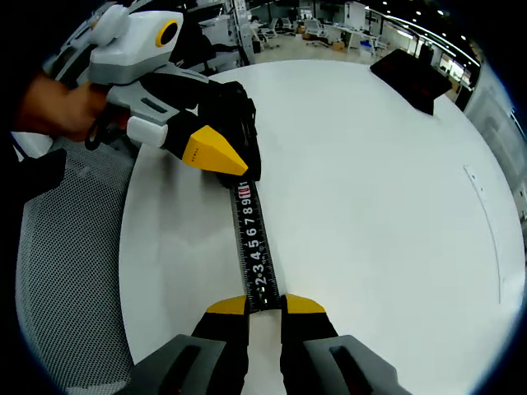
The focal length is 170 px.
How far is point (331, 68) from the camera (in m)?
0.314
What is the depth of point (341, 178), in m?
0.167
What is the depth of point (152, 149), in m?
0.241
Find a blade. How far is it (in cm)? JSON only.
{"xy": [253, 248], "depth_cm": 12.3}
